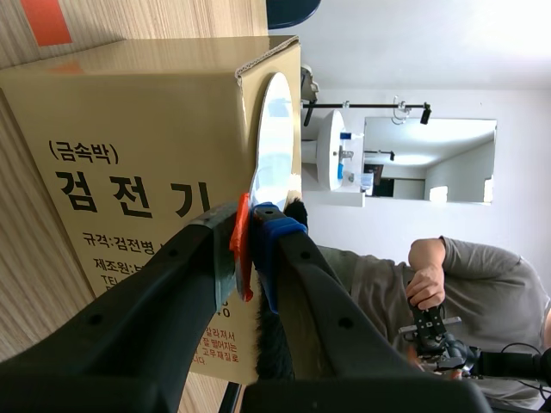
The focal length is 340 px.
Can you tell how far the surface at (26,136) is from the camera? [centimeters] Maybe 13.9 cm.
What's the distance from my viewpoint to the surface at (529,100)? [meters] Its depth is about 1.976 m.
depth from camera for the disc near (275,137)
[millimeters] 137 mm from the camera.
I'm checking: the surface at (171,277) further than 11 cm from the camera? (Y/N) N
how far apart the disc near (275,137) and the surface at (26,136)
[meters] The distance is about 0.105 m.
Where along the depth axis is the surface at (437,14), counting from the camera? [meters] Approximately 1.405 m.
